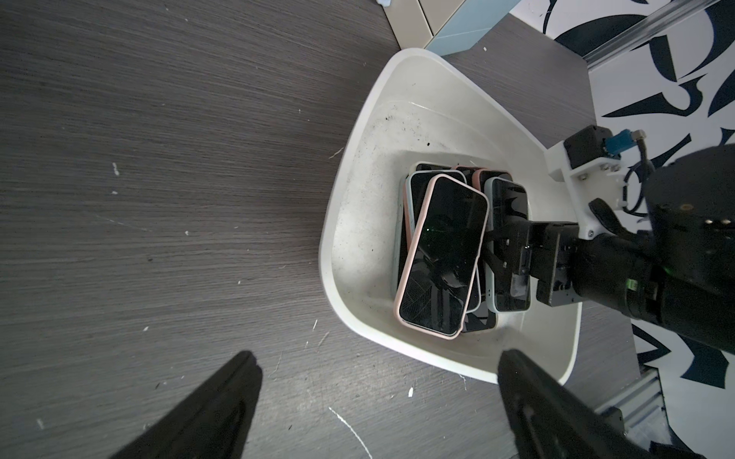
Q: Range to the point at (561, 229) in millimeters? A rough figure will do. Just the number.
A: 213
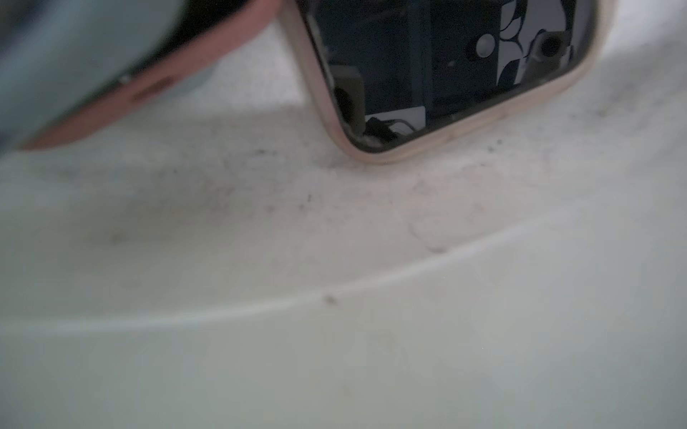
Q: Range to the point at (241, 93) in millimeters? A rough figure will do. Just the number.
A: 64
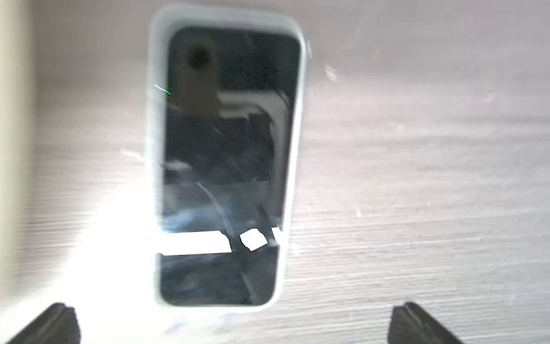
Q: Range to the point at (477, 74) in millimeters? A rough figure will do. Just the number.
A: 198
